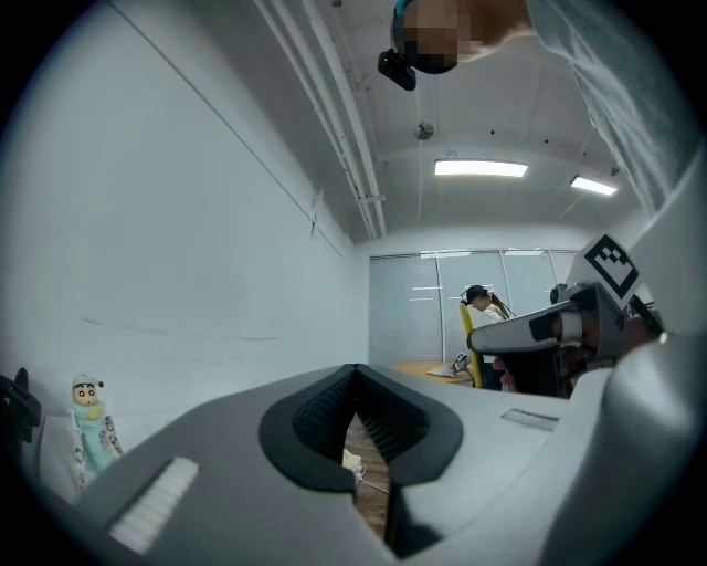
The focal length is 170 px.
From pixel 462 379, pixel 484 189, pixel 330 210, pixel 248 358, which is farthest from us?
pixel 484 189

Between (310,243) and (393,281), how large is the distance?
1.441 meters

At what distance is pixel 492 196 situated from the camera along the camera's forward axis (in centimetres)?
233.4

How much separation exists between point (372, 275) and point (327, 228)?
1079 mm

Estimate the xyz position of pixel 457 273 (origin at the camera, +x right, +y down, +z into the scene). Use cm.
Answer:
(156.9, -15.1, 223.3)

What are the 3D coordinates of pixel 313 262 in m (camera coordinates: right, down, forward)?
(-0.368, -0.200, 1.531)

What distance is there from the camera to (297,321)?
1.230m

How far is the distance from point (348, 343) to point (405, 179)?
273.3 cm

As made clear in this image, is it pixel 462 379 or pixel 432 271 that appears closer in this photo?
pixel 462 379

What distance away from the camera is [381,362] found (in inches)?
84.59

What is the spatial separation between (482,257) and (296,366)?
284.5cm

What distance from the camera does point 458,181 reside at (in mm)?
2247

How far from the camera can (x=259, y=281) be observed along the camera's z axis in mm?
910

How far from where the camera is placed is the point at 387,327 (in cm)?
228.4

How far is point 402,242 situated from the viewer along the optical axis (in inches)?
102.70

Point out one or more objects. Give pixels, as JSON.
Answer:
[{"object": "doll", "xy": [91, 426]}]

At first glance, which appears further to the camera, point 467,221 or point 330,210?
point 467,221

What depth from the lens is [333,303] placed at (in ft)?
6.118
